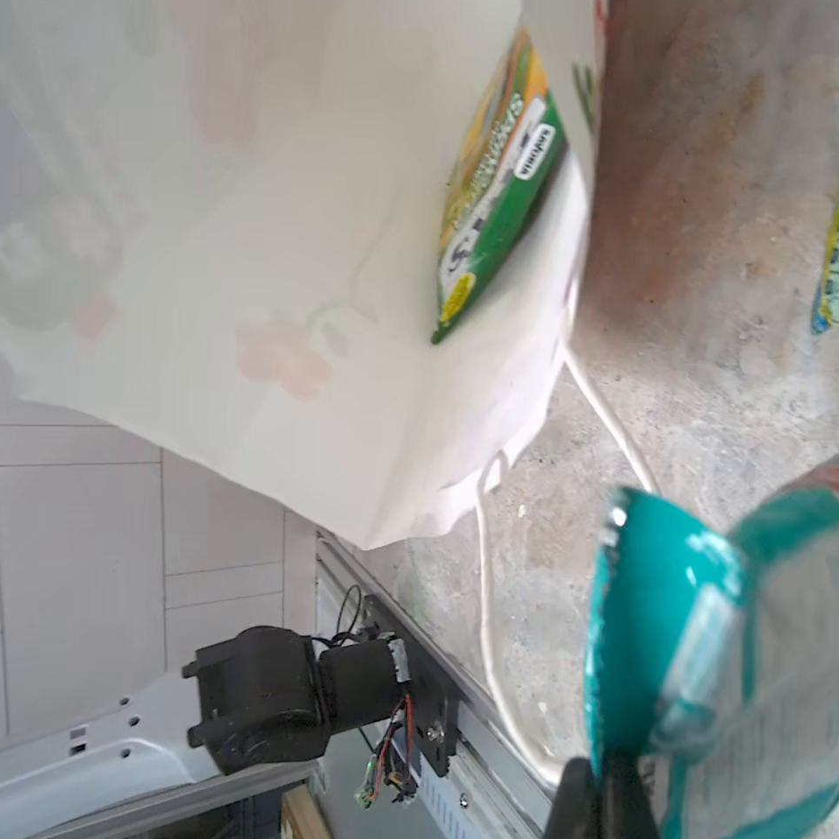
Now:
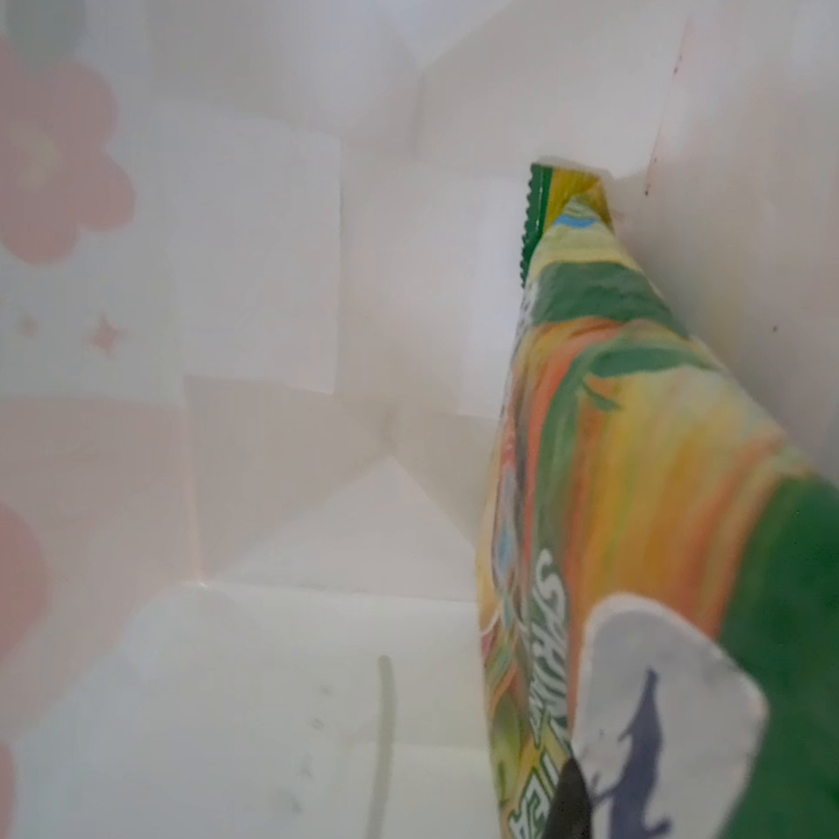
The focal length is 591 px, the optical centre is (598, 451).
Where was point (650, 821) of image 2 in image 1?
moved
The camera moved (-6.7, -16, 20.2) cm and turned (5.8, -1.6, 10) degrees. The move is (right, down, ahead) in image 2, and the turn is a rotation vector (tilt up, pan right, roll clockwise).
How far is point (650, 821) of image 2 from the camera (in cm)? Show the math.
Match in image 1: it moved, so can't triangulate
Estimated depth ≈ 7.0 cm
